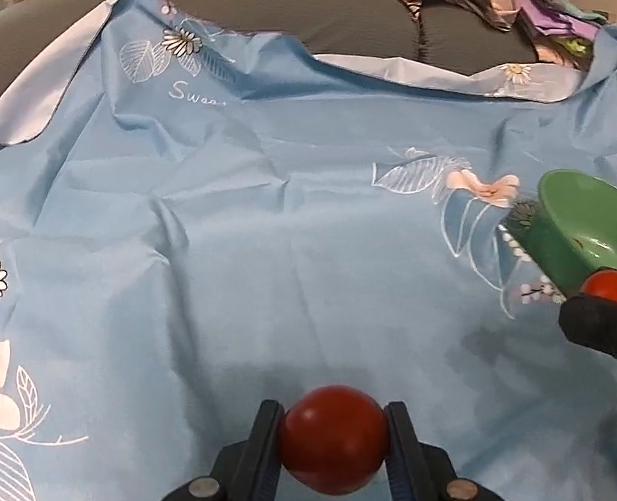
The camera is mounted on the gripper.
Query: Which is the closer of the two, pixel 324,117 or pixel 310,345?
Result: pixel 310,345
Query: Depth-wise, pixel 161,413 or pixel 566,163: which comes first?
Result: pixel 161,413
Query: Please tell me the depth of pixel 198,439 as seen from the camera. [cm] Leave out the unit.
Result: 16.9
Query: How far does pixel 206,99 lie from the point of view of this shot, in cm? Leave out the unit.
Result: 53.2
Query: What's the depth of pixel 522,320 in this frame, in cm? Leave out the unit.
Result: 27.0
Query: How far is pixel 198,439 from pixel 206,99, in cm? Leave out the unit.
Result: 48.5
